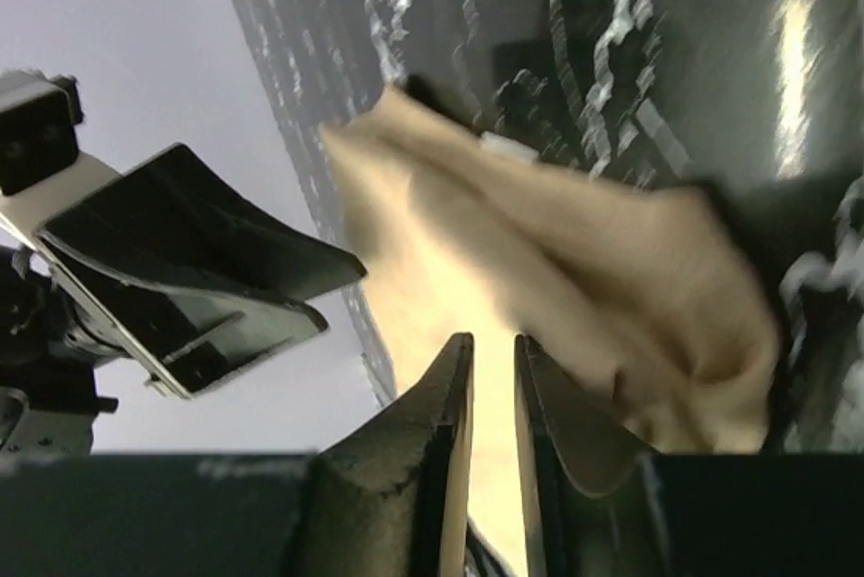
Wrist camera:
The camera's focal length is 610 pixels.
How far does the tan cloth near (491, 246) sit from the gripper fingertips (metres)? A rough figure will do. ~0.04 meters
